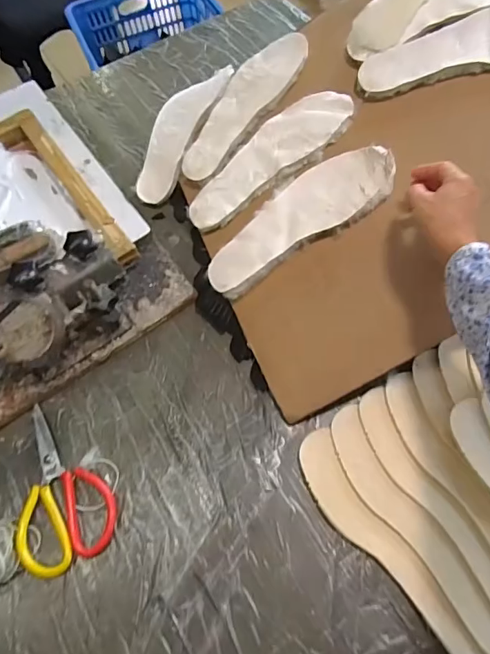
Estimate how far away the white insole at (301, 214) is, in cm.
58.5
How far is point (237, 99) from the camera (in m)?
0.675
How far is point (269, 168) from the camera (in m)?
0.626
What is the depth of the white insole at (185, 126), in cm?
71.0
